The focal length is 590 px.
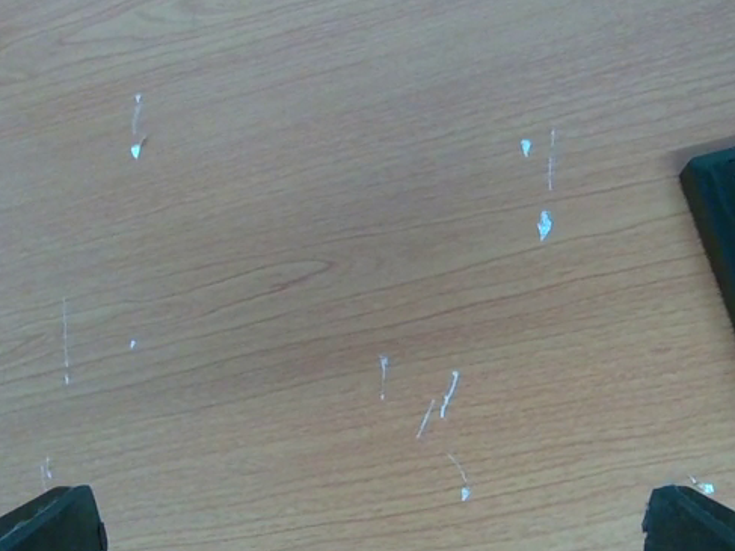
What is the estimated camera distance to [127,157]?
326 millimetres

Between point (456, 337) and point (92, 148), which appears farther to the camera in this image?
point (92, 148)

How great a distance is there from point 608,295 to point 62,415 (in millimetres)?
265

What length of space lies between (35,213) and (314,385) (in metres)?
0.19

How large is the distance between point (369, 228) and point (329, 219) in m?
0.02

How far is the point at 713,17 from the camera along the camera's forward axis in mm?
270

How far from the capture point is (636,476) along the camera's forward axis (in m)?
0.23

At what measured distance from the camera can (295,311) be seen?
0.28 metres

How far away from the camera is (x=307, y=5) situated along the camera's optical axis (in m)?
0.33

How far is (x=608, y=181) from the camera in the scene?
0.853 feet

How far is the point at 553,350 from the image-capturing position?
0.805ft

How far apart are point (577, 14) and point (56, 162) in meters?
0.29

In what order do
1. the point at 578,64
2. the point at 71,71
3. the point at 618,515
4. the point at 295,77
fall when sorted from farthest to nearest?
the point at 71,71 → the point at 295,77 → the point at 578,64 → the point at 618,515

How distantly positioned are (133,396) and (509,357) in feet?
0.59

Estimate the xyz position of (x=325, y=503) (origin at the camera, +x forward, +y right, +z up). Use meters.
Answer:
(0.249, -0.018, -0.098)

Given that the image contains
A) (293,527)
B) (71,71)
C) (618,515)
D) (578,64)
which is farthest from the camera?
(71,71)

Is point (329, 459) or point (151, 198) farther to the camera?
point (151, 198)

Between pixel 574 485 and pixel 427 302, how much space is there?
96 millimetres

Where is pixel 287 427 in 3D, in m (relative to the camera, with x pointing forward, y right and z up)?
(0.262, -0.036, -0.069)

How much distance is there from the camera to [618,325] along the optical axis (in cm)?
24.2

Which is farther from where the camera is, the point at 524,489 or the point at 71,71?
the point at 71,71

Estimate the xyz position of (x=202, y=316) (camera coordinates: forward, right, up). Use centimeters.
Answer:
(28.8, -8.0, -2.0)

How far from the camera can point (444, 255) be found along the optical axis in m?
0.27
